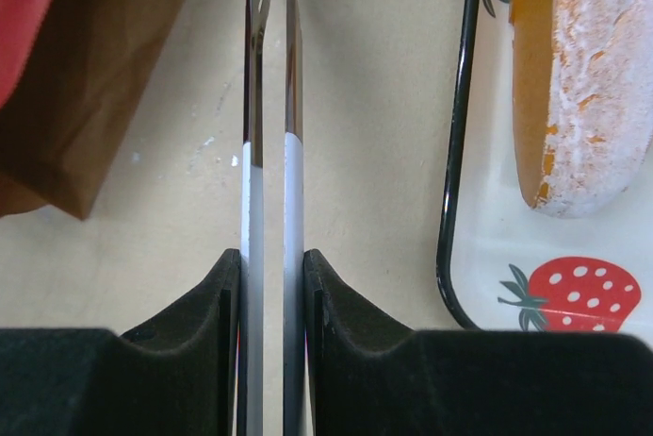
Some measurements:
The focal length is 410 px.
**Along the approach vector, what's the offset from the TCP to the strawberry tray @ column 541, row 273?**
About 3 centimeters

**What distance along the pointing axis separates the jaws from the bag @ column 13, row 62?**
About 9 centimeters

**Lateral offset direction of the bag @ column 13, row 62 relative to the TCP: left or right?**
Left

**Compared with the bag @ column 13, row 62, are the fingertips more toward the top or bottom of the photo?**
Bottom

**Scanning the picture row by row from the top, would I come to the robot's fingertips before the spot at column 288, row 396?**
Yes

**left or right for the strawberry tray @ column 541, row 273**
Right

